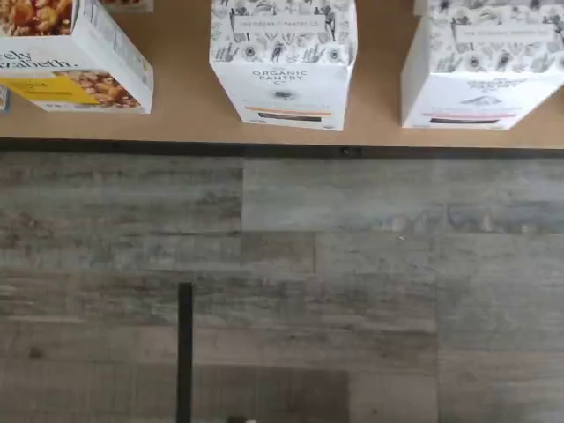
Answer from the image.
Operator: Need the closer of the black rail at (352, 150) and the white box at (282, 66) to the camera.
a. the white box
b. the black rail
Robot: a
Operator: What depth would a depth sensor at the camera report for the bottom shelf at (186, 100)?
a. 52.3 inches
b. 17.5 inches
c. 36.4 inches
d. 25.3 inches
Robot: d
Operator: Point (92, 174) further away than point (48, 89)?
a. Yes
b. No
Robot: a
